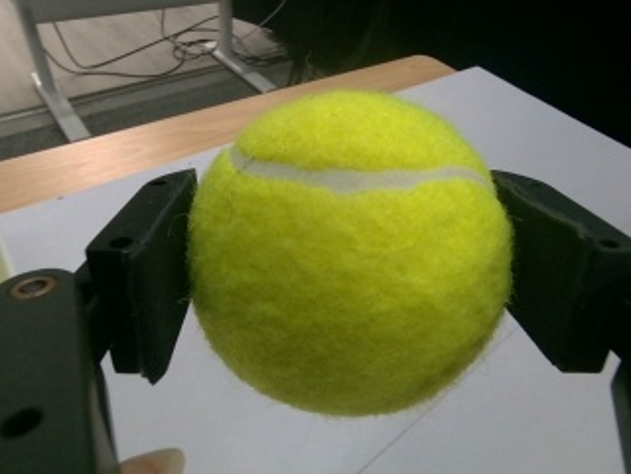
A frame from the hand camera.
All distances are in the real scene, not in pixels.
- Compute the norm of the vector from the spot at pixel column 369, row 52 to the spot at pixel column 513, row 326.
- around 153.5 centimeters
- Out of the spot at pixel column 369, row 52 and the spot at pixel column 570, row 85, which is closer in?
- the spot at pixel column 570, row 85
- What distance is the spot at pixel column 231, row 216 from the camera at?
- around 6.6 centimeters
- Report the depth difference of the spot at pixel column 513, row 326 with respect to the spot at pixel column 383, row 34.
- around -126.6 centimeters
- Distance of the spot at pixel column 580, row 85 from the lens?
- around 97.9 centimeters
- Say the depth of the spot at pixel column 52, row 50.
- around 187.8 centimeters
